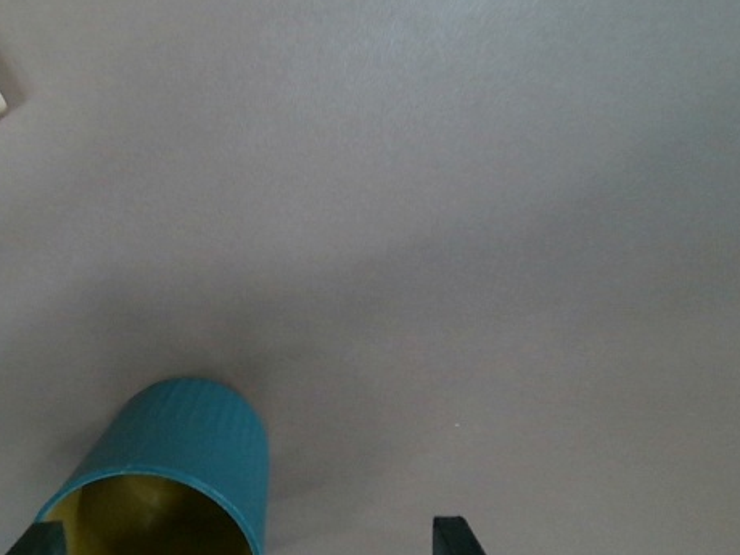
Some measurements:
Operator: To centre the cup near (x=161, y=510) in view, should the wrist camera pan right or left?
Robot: Left
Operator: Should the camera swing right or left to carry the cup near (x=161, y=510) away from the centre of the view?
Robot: Right
